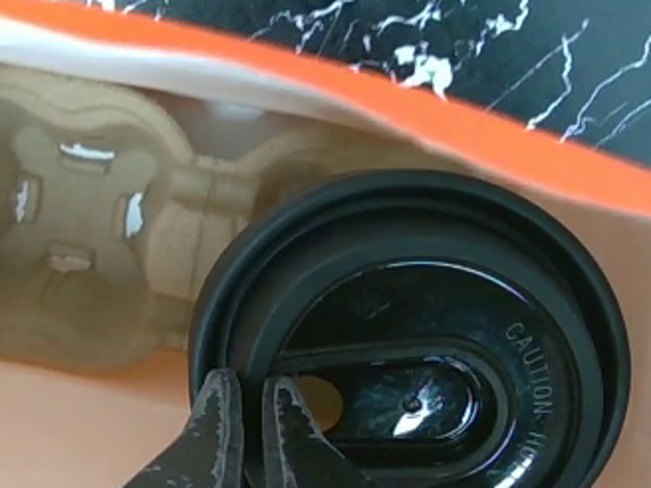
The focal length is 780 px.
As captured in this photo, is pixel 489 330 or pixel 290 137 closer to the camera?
pixel 489 330

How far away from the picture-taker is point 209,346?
0.153 meters

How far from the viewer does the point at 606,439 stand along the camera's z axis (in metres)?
0.157

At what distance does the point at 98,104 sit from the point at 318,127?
7.7 centimetres

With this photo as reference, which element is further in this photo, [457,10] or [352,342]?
[457,10]

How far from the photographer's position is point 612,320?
15.5cm

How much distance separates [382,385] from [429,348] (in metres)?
0.014

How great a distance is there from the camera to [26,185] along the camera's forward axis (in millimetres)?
306

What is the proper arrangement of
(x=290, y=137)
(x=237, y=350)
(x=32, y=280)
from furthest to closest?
(x=32, y=280) > (x=290, y=137) > (x=237, y=350)

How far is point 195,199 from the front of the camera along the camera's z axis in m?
0.276

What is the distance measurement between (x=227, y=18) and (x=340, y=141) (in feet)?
0.255

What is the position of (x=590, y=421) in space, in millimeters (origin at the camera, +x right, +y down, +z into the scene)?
(51, 34, 153)

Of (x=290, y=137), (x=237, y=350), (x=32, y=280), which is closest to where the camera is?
(x=237, y=350)

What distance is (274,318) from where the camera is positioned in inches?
5.73

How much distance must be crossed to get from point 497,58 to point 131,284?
16.8cm

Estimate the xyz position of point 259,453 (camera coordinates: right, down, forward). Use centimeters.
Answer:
(-0.9, 2.7, 10.0)

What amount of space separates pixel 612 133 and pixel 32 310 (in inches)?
9.36

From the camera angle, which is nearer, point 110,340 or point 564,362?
point 564,362

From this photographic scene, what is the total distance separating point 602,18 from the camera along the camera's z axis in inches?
12.32

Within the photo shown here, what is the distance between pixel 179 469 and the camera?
0.094m

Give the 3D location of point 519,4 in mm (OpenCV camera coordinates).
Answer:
(73, -91, 310)

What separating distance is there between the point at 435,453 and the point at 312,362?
33 millimetres

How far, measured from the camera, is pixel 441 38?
1.016 ft
